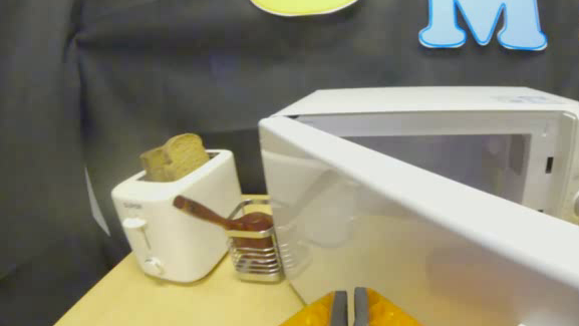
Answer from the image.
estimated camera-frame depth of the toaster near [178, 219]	430 mm.
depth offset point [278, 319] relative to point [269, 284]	-78 mm.
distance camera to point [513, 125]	297 mm.
